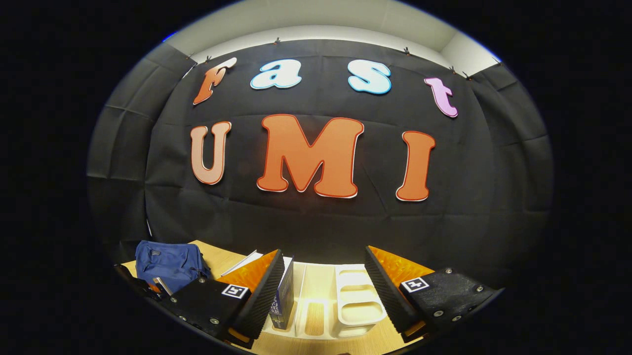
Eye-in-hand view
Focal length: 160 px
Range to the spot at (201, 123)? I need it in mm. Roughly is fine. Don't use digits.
five hundred fifteen millimetres
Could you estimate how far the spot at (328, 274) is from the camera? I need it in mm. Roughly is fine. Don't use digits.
three hundred twenty-seven millimetres
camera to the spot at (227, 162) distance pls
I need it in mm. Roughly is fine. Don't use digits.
five hundred twenty-nine millimetres
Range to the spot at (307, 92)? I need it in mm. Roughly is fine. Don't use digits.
four hundred seventy-six millimetres
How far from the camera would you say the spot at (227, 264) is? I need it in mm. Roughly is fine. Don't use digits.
five hundred nineteen millimetres
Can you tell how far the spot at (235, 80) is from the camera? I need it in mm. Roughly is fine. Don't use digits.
four hundred ninety-three millimetres
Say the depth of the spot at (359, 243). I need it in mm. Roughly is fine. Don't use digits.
five hundred seventeen millimetres
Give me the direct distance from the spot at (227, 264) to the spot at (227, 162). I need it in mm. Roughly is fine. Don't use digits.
four hundred ninety-seven millimetres
